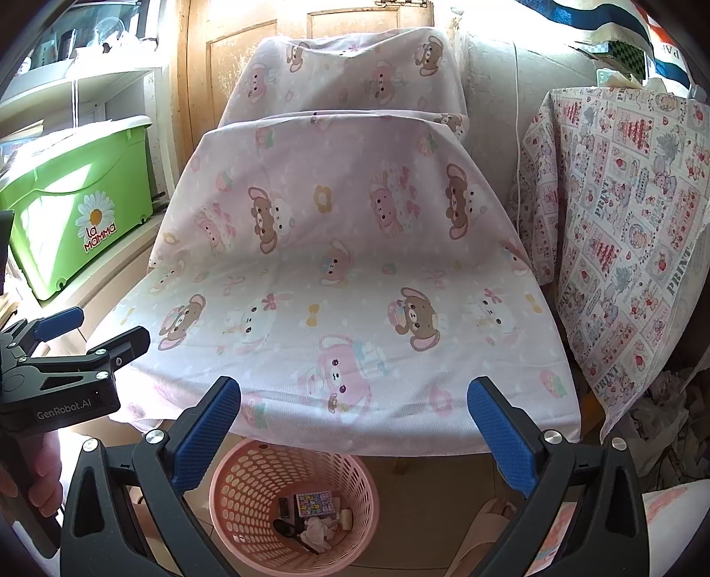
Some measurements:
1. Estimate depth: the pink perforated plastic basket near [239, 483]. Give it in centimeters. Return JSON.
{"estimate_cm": 34.9}
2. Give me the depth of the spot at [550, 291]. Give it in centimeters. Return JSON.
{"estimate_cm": 39.8}
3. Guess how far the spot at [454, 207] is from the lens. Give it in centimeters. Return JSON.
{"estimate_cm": 32.2}
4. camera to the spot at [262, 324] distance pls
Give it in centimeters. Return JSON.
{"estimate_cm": 27.3}
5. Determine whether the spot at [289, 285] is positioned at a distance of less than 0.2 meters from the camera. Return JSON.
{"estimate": false}
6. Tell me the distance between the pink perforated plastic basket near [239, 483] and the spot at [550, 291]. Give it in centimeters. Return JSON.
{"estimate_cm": 63.4}
